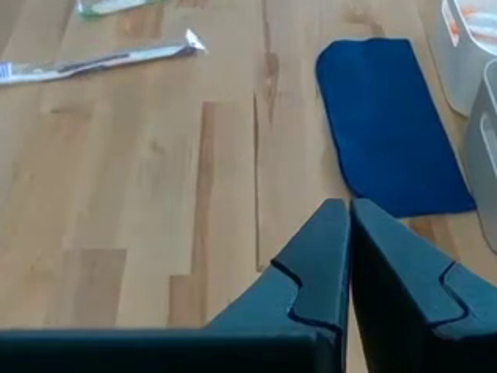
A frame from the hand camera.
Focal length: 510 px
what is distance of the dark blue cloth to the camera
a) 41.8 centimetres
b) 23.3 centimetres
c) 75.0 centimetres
a

